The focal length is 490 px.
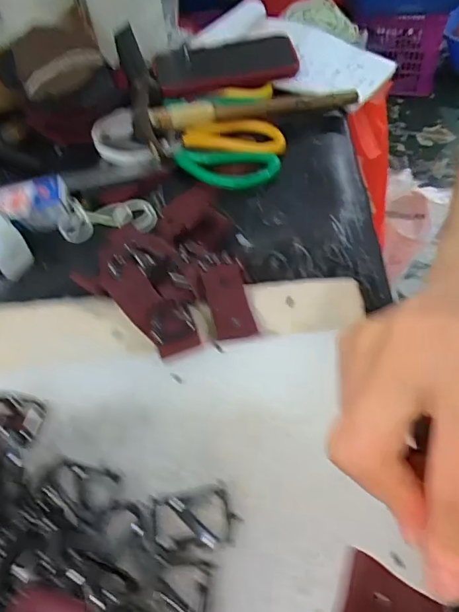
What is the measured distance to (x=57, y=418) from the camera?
0.278 m

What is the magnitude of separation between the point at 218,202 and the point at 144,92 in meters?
0.178

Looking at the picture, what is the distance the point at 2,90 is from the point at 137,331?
382 millimetres

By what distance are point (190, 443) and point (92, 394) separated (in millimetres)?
68

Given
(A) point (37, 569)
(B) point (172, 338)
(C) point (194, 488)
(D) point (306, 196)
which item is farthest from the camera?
(D) point (306, 196)

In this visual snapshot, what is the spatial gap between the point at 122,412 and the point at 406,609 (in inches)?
6.94

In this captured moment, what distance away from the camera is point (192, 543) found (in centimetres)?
23.0

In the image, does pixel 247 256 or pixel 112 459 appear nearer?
pixel 112 459

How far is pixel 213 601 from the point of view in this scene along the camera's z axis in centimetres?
21.7

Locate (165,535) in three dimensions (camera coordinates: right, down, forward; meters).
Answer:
(-0.031, 0.109, 0.232)

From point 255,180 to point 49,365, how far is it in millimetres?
259

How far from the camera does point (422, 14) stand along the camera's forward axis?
1988mm

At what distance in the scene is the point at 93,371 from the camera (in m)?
0.300

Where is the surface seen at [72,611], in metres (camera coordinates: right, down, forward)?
(-0.059, 0.114, 0.182)

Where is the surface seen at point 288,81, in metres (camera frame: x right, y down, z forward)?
(0.067, -0.258, 0.560)

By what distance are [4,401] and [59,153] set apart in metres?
0.337

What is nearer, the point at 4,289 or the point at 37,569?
the point at 37,569

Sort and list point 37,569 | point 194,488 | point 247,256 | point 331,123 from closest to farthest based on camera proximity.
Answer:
point 37,569 < point 194,488 < point 247,256 < point 331,123

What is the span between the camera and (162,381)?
0.945 ft

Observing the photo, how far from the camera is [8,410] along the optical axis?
28.2 cm

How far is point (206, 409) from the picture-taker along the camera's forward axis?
0.276m

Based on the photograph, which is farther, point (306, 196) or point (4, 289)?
point (306, 196)

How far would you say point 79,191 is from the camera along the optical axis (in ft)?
1.566
